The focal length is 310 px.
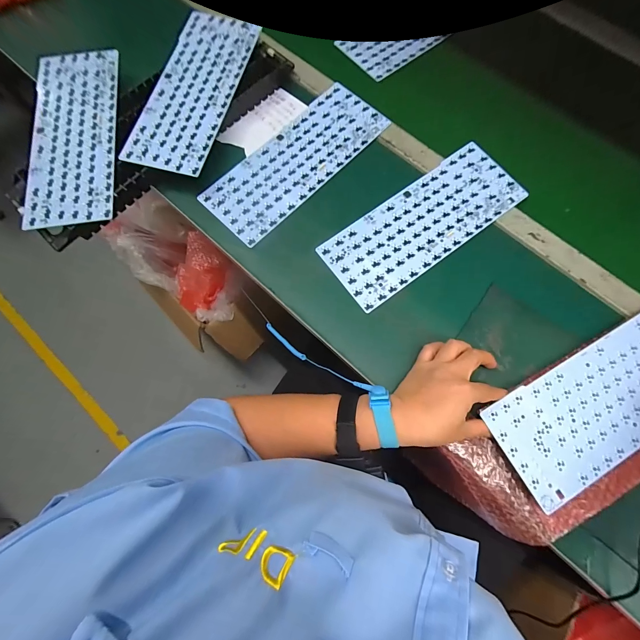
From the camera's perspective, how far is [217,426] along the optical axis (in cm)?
30.7

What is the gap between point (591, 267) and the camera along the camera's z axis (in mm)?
432

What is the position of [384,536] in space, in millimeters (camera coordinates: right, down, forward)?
(47, 158, 224)

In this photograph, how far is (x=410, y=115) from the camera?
1.794ft

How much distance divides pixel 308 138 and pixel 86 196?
33.6cm

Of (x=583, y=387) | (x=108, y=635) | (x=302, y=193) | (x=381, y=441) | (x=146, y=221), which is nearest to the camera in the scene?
(x=108, y=635)

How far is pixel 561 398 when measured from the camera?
0.37 m

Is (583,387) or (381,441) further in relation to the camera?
(583,387)

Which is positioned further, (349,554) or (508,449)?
(508,449)

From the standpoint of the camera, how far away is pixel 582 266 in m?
0.43

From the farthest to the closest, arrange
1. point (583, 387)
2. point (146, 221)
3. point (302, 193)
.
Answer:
point (146, 221) > point (302, 193) > point (583, 387)

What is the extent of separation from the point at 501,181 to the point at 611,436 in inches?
14.48

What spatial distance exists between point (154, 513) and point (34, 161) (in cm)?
54.3

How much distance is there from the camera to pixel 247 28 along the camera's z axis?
20.36 inches

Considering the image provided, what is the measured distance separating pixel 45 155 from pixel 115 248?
45.2 cm

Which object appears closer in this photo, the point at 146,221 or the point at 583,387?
the point at 583,387

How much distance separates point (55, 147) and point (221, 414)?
0.47m

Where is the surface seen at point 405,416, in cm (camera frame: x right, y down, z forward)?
(9.2, 10.4, 33.2)

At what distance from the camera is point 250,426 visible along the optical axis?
34.1cm

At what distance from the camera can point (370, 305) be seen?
0.42m

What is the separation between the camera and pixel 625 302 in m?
0.42

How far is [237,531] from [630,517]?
0.44m

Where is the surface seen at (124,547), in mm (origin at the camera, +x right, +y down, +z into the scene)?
(-98, 114, 154)
